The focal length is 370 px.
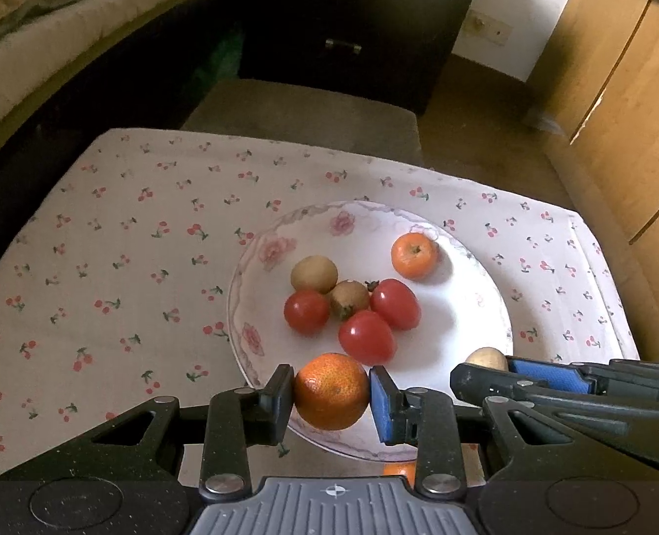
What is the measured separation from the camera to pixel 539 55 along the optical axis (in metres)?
1.07

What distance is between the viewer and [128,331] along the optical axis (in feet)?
0.69

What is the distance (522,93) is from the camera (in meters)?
1.19

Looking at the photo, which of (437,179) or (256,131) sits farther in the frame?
(256,131)

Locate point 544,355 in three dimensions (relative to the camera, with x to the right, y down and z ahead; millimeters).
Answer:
(178, 71, 261)

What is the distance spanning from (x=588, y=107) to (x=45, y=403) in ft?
4.24

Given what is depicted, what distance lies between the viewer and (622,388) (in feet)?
0.41

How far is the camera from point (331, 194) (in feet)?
1.07

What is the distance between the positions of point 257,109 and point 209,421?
40.6 cm

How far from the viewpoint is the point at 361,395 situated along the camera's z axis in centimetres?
13.5

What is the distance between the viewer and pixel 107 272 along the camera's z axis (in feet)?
0.77

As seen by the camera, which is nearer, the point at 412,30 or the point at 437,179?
the point at 437,179

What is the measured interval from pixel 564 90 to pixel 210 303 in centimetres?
128.0

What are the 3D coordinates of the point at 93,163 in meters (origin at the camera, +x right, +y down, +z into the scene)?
(-0.234, -0.107, 0.301)

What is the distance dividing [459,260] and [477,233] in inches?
3.31

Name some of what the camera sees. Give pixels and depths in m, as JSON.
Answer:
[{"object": "small orange", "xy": [414, 255], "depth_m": 0.256}, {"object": "plate", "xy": [464, 322], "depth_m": 0.252}]

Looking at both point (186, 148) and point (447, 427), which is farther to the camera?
point (186, 148)

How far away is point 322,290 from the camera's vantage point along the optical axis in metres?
0.23
